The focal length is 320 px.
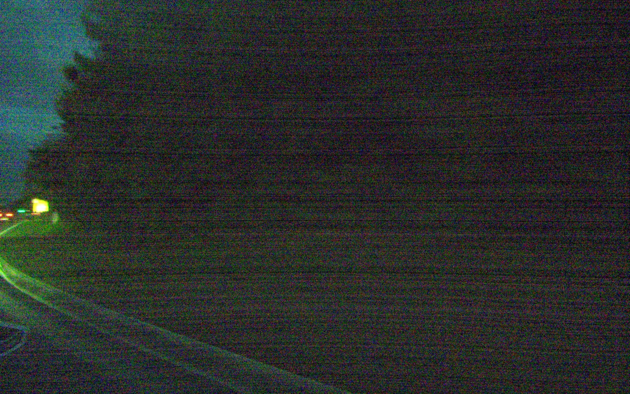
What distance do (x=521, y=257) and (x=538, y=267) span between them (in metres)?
0.31

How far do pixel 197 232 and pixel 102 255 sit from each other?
2914mm

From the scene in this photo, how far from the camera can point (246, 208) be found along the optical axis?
949 cm

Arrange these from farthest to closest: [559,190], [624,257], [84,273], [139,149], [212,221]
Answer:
[139,149]
[212,221]
[84,273]
[559,190]
[624,257]

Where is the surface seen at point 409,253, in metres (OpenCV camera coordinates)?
(1.85, 0.95, 6.32)

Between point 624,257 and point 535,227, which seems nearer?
point 624,257

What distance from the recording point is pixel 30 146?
3563cm

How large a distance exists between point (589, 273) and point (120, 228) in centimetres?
1978

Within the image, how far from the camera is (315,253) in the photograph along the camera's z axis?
292 inches

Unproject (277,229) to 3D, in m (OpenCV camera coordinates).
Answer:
(-1.05, 0.71, 9.02)

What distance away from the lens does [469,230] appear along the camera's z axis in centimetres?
633

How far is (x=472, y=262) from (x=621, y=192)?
2359 millimetres

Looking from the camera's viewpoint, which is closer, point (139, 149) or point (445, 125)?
point (445, 125)

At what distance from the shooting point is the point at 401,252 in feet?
21.0

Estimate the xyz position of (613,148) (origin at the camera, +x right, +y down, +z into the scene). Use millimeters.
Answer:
(4773, -833, 5155)

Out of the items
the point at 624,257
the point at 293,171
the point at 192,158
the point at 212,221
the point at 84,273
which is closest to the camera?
the point at 624,257

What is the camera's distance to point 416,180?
7636 millimetres

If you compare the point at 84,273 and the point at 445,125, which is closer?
the point at 445,125

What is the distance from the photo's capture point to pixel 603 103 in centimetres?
533

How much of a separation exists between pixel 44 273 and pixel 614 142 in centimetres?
1102

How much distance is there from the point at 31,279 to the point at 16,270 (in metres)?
1.51

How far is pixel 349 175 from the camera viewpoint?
7.71 meters

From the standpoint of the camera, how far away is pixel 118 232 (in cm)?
1717
